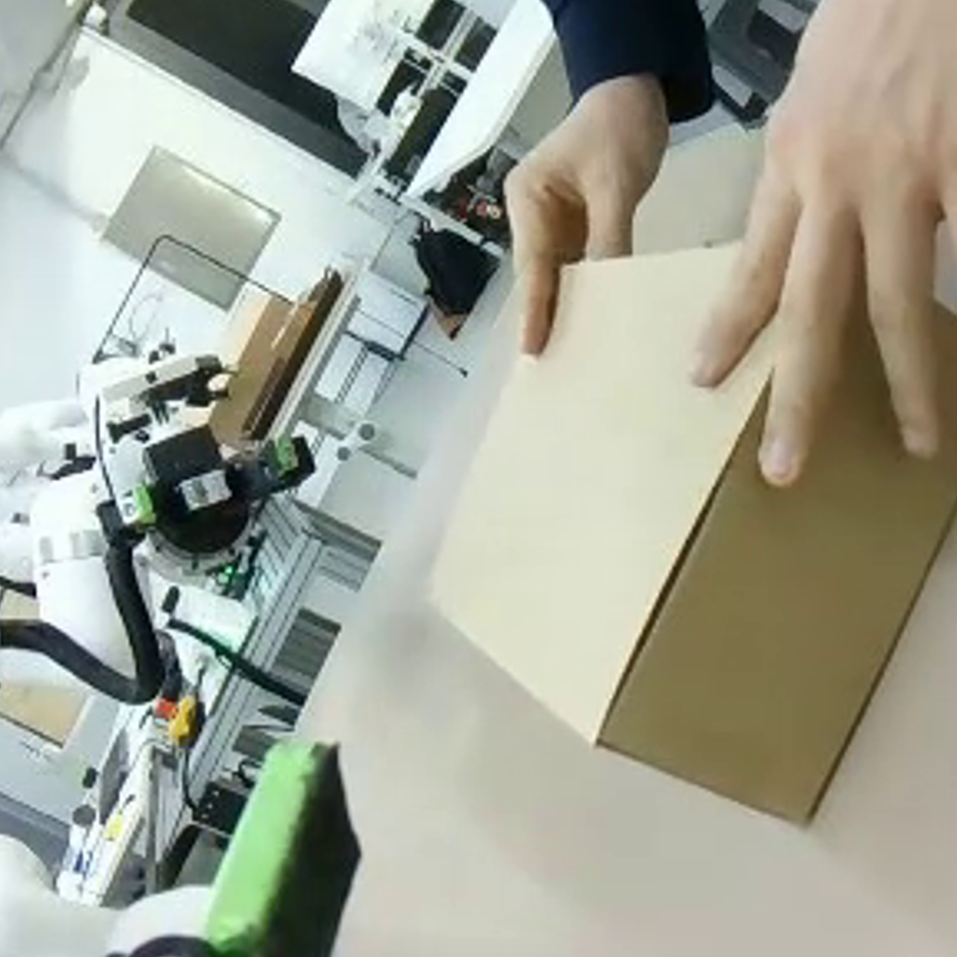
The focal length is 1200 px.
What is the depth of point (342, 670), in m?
1.02
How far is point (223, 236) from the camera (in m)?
5.76
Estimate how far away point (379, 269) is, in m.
5.58
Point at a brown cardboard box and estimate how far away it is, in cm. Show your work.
Position in the image: (697, 614)
Endpoints: (602, 742), (771, 353)
Apparent size = √((771 - 602)² + (742 - 353)²) = 424 px
Real size ≈ 13.5 cm
Depth = focal length · real size / apparent size = 1200 · 13.5 / 424 = 38.2 cm
